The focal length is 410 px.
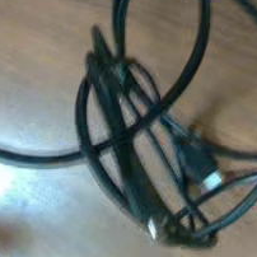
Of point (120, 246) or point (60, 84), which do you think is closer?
point (120, 246)

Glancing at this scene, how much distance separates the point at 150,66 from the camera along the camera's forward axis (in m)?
0.390

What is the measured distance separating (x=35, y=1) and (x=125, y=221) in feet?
0.923

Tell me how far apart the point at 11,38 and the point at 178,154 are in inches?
10.26

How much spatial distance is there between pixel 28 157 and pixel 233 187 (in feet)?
0.714

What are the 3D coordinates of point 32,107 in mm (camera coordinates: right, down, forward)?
(-100, -23, 454)

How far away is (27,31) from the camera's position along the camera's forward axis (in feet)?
1.594

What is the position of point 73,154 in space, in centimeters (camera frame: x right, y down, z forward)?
(-5.2, 2.5, 41.2)

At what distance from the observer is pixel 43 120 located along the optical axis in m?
0.442

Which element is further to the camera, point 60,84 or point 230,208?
point 60,84

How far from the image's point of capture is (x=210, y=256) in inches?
12.72

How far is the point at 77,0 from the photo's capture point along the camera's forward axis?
1.501 ft

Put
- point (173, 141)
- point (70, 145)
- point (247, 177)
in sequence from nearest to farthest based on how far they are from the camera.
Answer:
point (247, 177), point (173, 141), point (70, 145)

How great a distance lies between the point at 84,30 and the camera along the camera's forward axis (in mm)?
442

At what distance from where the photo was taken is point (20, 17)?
19.56 inches

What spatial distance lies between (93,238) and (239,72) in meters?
0.196

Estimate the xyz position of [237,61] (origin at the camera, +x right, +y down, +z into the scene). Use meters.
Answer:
(0.094, -0.058, 0.346)

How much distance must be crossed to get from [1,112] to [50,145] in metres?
0.084

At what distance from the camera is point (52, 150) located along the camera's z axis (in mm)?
427

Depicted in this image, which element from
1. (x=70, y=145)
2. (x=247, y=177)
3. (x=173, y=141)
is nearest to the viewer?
(x=247, y=177)

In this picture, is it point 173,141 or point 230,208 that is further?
point 173,141

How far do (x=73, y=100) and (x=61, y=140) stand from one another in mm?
41

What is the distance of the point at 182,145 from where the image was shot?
354 millimetres
